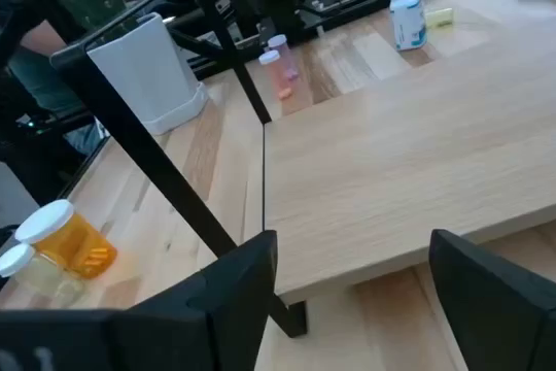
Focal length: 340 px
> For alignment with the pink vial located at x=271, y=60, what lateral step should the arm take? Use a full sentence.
The left/right gap between the gripper fingers and the pink vial located at x=271, y=60 measures 3.3 in to the left.
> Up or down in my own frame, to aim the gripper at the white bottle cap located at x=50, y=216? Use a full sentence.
In the tool frame, pointing straight at the white bottle cap located at x=50, y=216 requires the gripper to move down.
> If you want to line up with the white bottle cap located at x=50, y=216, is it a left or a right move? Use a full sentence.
The side of the gripper that the white bottle cap located at x=50, y=216 is on is the left.
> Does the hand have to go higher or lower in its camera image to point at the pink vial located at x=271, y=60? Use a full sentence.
To be aimed dead at the pink vial located at x=271, y=60, I should move in my camera view up.
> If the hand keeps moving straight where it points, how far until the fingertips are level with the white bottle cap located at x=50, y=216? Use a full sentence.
The approach depth from the fingertips to the white bottle cap located at x=50, y=216 is about 6.3 in.
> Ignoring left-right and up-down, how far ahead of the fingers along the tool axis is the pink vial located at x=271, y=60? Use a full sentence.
Counting only the direction the gripper points, the pink vial located at x=271, y=60 is ahead of the jaw tips by 14.8 in.
